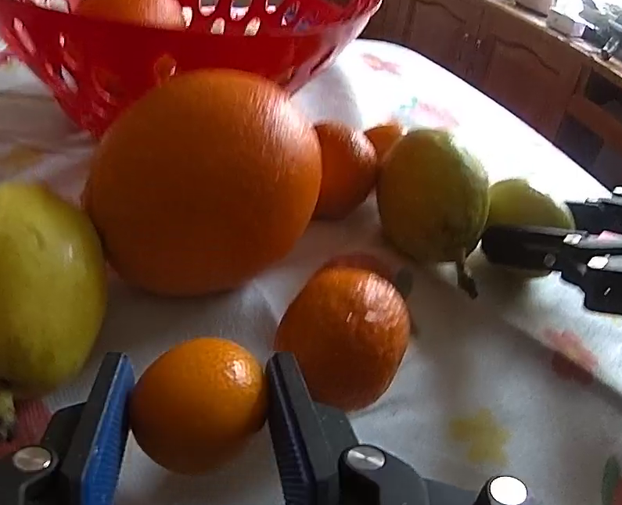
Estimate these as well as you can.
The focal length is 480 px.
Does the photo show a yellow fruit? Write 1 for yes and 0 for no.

1

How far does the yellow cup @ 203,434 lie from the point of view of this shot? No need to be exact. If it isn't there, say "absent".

absent

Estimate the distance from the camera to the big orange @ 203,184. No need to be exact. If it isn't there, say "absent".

Roughly 0.14 m.

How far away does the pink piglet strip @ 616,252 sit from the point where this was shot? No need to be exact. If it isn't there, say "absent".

absent

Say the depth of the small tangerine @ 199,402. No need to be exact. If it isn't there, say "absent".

Roughly 0.10 m.

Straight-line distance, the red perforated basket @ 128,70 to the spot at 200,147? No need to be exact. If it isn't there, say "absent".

Roughly 0.07 m.

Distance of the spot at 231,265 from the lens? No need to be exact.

Roughly 0.16 m.

